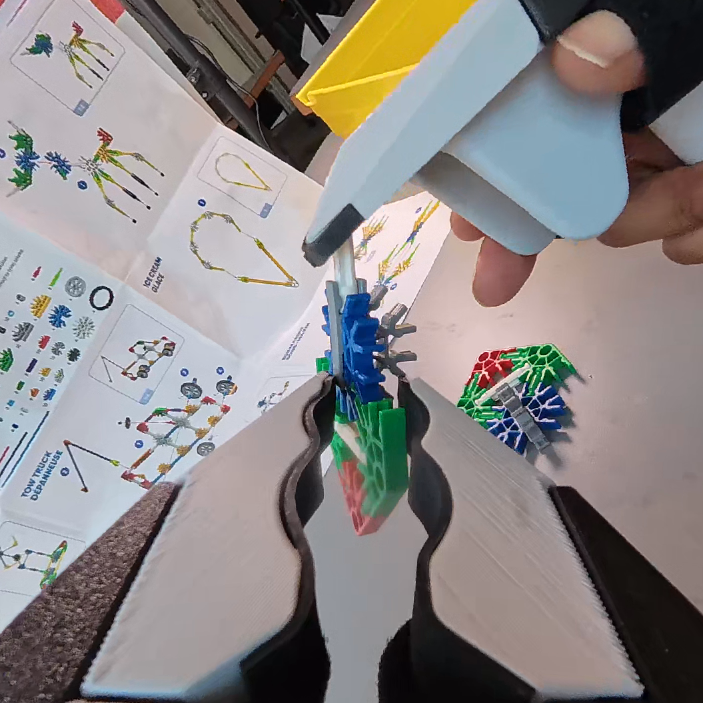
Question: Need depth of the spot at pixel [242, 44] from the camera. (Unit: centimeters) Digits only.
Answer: 480.0

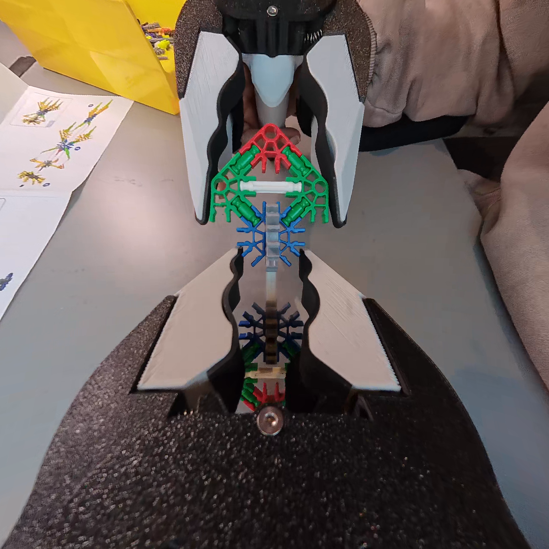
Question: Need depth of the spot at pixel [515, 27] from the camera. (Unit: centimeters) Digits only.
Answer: 20.6

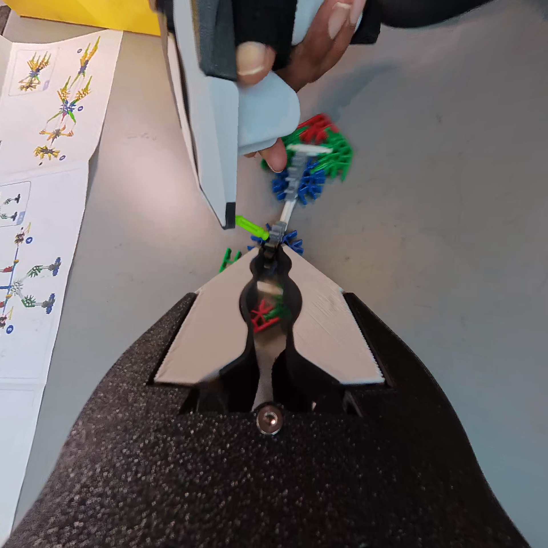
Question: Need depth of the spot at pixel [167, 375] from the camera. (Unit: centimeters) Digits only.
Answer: 6.5

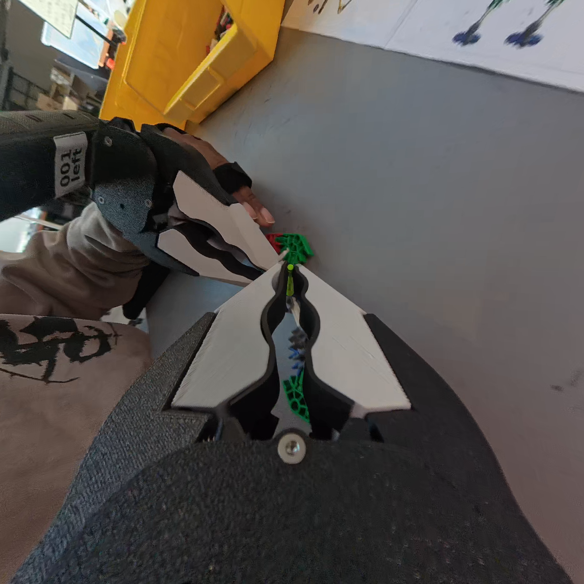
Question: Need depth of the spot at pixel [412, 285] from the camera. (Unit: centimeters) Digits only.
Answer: 13.5

